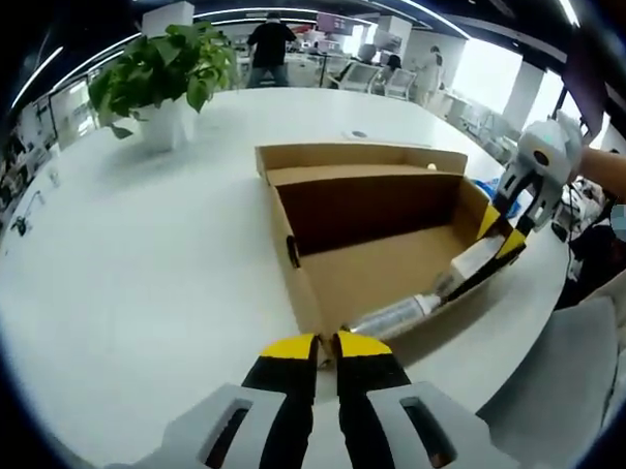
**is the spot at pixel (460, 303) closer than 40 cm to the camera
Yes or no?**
Yes.

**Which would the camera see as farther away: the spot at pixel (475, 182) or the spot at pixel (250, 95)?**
The spot at pixel (250, 95).

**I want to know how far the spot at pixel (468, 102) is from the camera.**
315.2 cm.

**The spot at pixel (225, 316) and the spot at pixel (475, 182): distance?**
53.6 cm.

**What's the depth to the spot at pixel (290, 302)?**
21.5 cm.

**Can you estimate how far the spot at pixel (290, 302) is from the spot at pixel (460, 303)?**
21.7 cm.

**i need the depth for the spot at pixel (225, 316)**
19.7 cm.

